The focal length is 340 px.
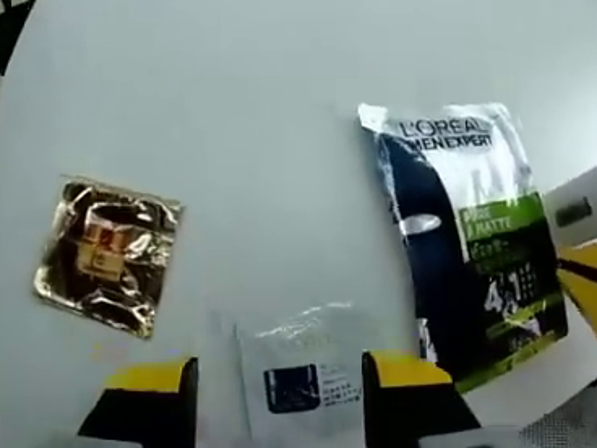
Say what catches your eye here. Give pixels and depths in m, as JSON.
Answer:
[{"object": "dark-and-green sachet", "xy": [466, 241], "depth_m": 0.166}]

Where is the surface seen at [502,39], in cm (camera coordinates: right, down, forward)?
(18.0, -15.4, 22.7)

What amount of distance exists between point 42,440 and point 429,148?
256mm

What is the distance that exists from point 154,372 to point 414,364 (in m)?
0.077

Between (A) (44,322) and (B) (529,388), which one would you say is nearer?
(A) (44,322)

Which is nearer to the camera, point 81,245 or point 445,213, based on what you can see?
point 81,245

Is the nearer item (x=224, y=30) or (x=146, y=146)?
(x=146, y=146)

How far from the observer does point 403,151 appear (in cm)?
17.2

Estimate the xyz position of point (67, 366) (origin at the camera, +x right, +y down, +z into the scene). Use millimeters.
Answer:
(-105, 68, 123)

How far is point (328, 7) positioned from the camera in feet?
0.641

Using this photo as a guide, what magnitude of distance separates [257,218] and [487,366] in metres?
0.145

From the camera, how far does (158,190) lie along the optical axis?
5.87 inches

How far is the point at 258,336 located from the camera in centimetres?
14.2

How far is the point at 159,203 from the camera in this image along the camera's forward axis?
0.148 m

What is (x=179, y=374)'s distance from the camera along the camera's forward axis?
0.297 ft

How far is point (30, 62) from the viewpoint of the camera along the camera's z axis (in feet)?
0.496

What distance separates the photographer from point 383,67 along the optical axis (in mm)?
189

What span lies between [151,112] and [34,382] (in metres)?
0.151
